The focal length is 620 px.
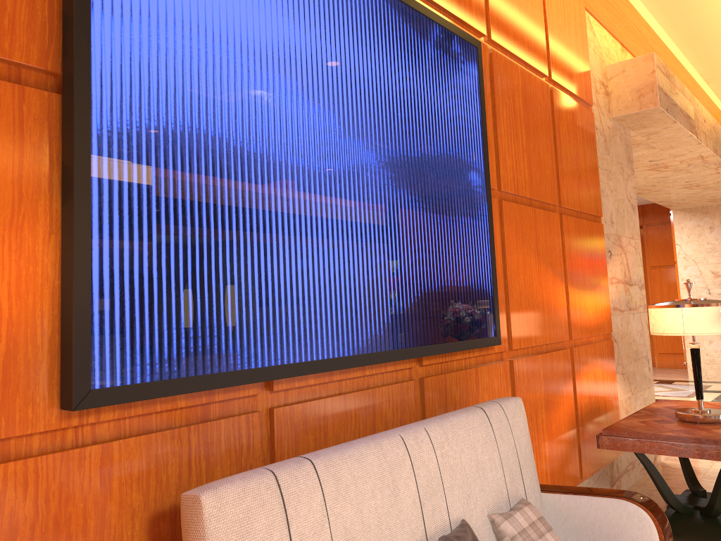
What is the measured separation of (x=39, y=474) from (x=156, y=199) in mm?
662

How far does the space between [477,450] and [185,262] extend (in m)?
1.22

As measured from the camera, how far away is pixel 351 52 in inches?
87.4

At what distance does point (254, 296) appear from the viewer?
5.76ft

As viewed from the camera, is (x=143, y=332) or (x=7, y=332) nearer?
(x=7, y=332)

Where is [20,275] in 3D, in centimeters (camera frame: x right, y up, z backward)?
(-72, -6, -133)

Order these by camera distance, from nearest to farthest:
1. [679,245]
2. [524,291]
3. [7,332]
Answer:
[7,332]
[524,291]
[679,245]

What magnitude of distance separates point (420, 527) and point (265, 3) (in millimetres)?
1635

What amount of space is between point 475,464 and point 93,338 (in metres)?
1.35

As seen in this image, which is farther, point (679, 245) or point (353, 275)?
point (679, 245)

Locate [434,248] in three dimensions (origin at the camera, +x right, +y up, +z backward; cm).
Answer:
(30, -1, -252)

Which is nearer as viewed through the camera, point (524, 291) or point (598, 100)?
point (524, 291)

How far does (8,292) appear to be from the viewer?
4.28 feet

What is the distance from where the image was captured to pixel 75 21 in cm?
142

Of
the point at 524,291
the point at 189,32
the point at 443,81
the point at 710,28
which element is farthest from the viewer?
the point at 710,28

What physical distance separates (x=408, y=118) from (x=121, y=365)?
1.49 m

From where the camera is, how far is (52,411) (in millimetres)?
1349

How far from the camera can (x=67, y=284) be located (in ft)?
4.49

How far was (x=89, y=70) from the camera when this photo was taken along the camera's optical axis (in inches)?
56.4

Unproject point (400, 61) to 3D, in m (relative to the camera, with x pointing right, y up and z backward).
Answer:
(0.16, 0.72, -2.46)

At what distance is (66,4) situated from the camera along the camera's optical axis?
56.8 inches

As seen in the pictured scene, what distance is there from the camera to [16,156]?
1.34 m

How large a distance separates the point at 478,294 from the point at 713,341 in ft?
28.6
